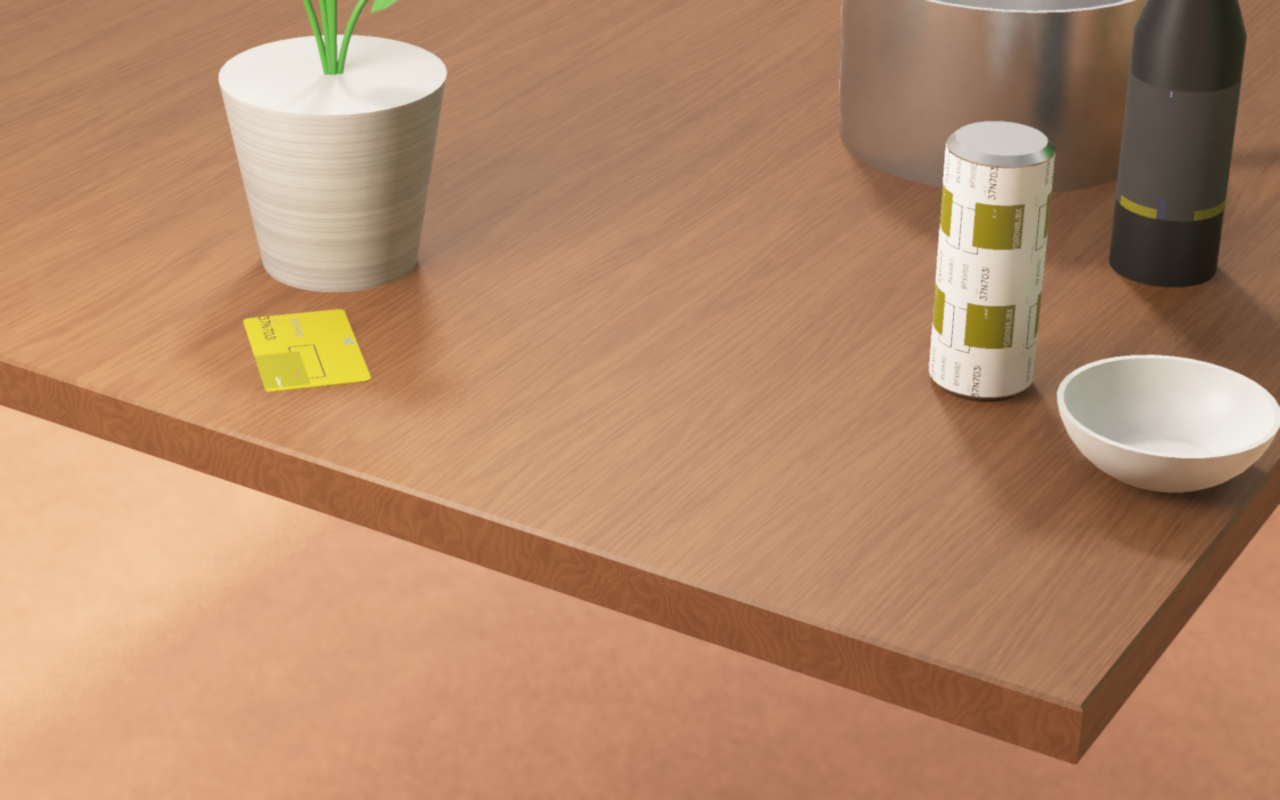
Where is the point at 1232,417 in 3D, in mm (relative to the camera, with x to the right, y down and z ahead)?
(289, 9, 1279)

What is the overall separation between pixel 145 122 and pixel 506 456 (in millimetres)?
493

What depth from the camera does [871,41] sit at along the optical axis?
156.9 cm

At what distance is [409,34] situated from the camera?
5.895 feet

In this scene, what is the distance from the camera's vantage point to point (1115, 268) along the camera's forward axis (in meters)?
1.469

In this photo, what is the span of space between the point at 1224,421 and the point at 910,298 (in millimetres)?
216

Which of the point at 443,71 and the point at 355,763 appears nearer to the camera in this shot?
the point at 443,71

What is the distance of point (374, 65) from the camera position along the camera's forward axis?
4.687ft

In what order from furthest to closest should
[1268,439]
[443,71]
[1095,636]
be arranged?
[443,71] → [1268,439] → [1095,636]

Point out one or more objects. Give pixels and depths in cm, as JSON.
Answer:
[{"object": "can", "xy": [991, 260], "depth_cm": 128.6}]

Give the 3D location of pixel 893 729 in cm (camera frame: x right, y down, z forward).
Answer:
(20.7, 26.9, 214.2)

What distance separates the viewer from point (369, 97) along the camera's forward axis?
4.546 ft

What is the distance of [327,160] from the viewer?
137.9cm

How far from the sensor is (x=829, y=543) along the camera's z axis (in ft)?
3.938

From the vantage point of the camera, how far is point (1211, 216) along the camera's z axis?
1.439 m

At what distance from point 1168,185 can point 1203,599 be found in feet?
0.981

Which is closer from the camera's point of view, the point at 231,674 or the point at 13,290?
the point at 13,290

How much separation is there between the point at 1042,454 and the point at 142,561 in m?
1.260
